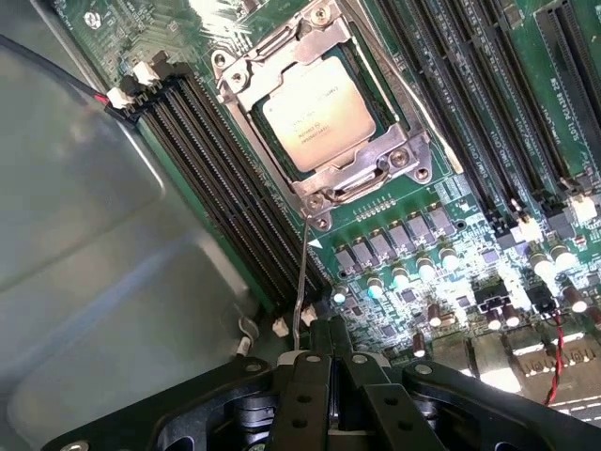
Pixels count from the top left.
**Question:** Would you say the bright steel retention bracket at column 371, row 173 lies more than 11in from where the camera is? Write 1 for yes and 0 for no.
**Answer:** 0

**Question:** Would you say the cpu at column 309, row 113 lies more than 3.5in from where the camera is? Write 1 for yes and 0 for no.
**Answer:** 1

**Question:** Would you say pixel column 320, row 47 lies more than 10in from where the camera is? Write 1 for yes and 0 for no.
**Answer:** 0

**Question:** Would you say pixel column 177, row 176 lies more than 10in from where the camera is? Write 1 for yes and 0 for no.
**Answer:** 0

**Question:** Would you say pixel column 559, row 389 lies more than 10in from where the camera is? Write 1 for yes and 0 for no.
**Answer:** 0

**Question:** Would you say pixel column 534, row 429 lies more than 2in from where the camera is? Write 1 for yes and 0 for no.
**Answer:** 1

